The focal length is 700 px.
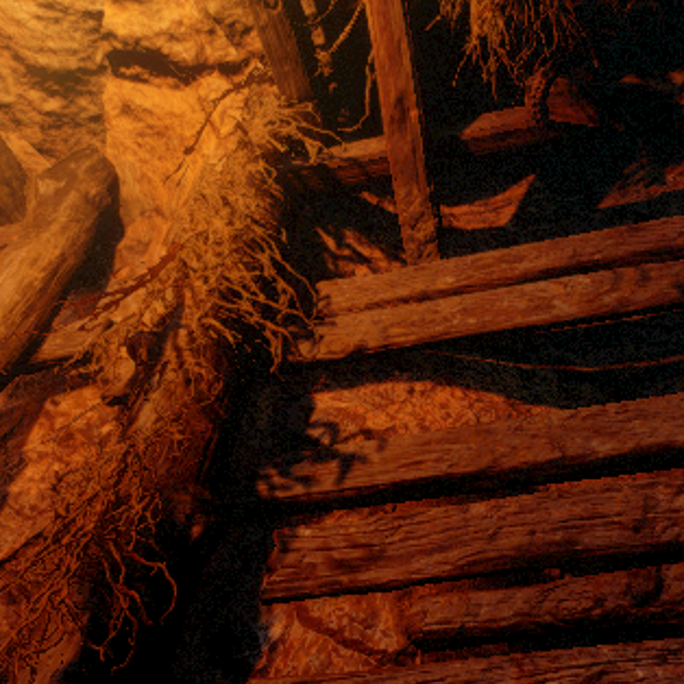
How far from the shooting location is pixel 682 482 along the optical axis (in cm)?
180

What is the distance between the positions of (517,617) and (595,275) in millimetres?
1433

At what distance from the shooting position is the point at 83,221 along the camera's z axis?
3.86m

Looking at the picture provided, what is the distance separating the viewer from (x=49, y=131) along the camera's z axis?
13.8 feet

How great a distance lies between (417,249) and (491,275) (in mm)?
436

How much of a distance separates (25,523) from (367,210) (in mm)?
2103

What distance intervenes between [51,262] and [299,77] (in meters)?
1.40

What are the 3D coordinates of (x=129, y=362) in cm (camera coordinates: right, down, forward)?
(-86, 12, 310)

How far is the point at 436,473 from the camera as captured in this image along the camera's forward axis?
209 centimetres

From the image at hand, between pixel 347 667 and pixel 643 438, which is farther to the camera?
pixel 643 438

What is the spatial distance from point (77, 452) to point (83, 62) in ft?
6.80

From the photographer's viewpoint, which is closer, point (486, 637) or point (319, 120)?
point (486, 637)

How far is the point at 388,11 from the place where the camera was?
3.17 metres

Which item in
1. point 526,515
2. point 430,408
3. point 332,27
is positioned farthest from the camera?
point 332,27

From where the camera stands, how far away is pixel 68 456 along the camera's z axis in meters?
3.04

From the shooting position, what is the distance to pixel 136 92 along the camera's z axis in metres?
4.02

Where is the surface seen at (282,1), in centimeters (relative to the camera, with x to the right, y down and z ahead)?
(-21, -135, 323)

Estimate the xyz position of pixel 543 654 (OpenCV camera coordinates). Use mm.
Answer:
(492, 766, 1554)

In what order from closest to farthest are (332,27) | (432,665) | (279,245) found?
(432,665) < (279,245) < (332,27)

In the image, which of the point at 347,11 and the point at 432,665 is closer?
the point at 432,665

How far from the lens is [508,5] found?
3.46m

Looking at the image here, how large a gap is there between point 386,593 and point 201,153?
102 inches

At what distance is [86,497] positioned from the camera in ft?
5.78
